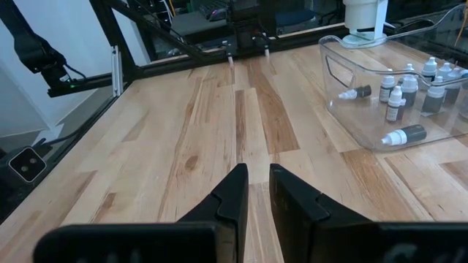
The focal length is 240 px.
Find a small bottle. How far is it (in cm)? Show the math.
Position in the image: (410, 134)
Opposite edges: (382, 141), (425, 130)
Apparent size = √((425 − 382)² + (141 − 130)²) = 44 px
Real size ≈ 5.1 cm
Distance from the camera = focal length × real size / apparent size = 240 × 5.1 / 44 = 27.8 cm
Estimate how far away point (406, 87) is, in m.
0.330
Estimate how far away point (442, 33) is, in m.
0.518
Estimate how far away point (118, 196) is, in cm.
31.0
